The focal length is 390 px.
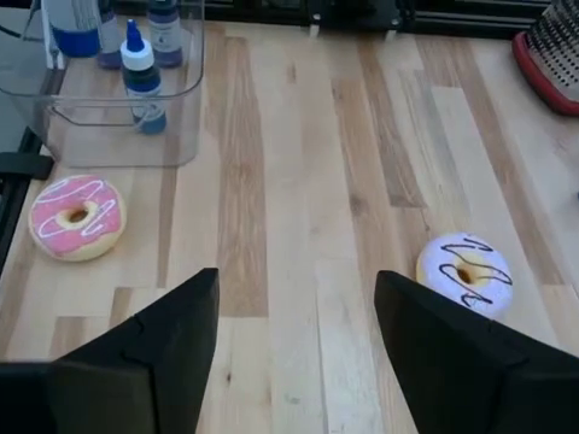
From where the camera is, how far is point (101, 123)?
327mm

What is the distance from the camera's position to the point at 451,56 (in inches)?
21.99

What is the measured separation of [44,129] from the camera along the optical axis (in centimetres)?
32.8

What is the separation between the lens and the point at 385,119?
479 mm

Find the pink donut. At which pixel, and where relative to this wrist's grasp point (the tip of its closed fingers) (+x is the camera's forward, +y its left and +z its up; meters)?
[76,217], offset (0.232, 0.197, 0.019)

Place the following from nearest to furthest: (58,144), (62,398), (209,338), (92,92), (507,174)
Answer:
(62,398), (209,338), (58,144), (92,92), (507,174)

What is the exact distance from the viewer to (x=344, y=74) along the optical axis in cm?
50.9

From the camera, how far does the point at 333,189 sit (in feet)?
1.367

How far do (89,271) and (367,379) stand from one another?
0.256 meters

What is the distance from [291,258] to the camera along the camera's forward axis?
37.0 cm

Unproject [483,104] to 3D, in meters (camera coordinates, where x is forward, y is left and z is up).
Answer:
(0.517, -0.247, 0.145)

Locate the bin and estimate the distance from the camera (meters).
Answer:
(111, 115), 0.319 meters

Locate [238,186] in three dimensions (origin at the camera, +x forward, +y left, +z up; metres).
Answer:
(0.402, 0.054, 0.032)

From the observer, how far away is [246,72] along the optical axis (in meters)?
0.486

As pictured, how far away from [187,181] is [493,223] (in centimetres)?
32.4

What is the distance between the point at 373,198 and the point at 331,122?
0.110m

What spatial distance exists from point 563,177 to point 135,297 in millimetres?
487

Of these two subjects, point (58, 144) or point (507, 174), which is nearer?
point (58, 144)

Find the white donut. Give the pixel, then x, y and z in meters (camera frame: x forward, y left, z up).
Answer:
(466, 271), at (0.362, -0.158, -0.049)

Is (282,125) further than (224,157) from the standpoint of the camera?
Yes
